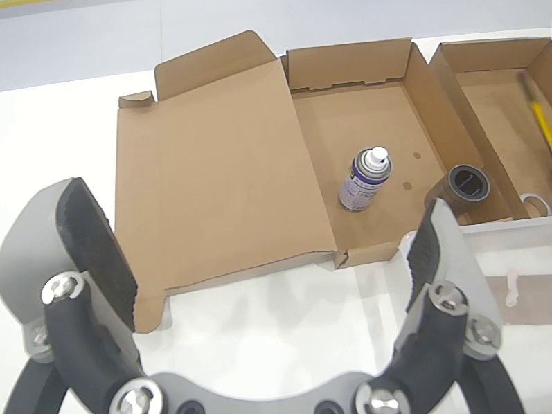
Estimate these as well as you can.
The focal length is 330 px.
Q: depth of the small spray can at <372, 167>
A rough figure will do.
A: About 366 mm
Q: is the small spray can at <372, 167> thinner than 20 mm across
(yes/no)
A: No
